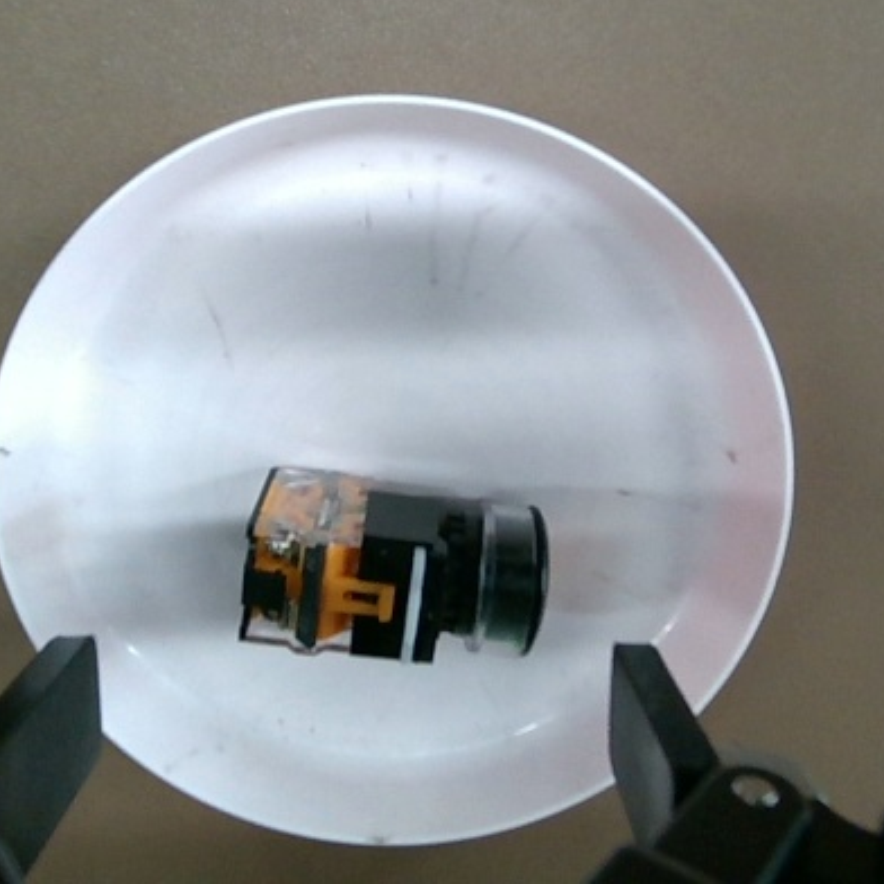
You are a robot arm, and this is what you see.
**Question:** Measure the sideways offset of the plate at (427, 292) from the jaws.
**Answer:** 1.3 cm to the right

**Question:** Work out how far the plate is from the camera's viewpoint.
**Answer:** 20.4 cm

